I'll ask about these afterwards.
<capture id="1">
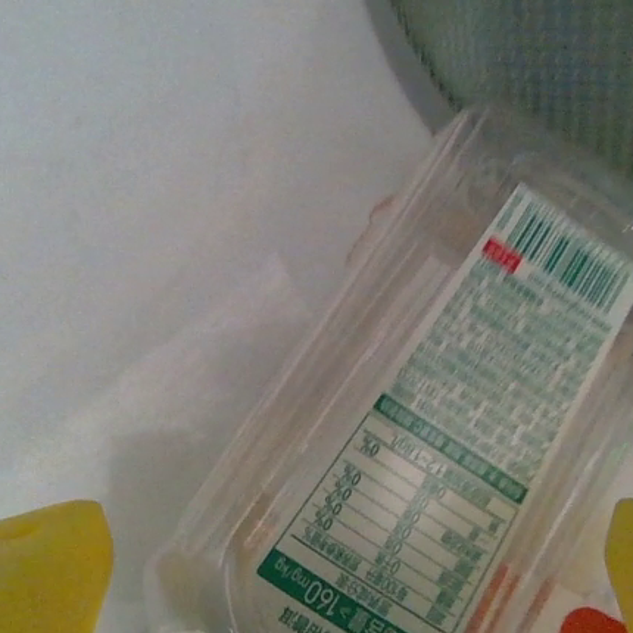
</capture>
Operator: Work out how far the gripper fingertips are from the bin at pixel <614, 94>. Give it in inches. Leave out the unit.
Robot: 3.2
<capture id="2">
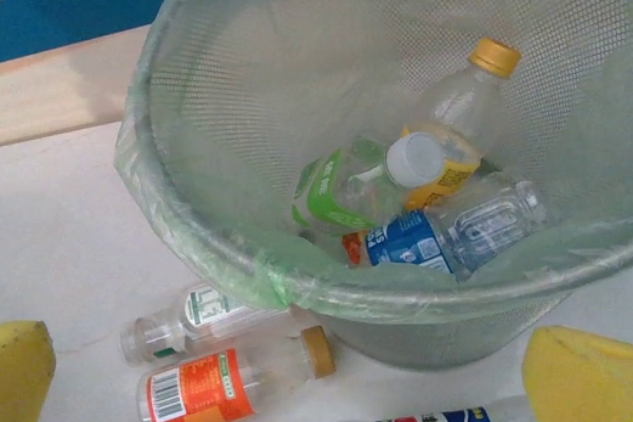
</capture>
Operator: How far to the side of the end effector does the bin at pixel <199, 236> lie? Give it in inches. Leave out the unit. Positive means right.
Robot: -1.3
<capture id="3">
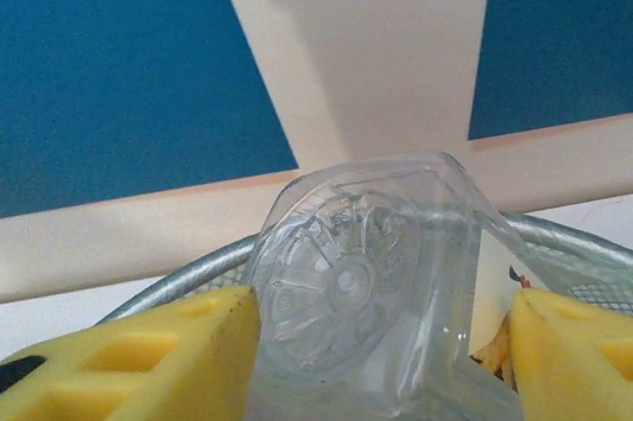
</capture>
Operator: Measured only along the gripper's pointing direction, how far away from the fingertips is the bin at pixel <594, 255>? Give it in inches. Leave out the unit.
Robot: 1.5
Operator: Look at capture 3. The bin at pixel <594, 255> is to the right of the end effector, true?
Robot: yep
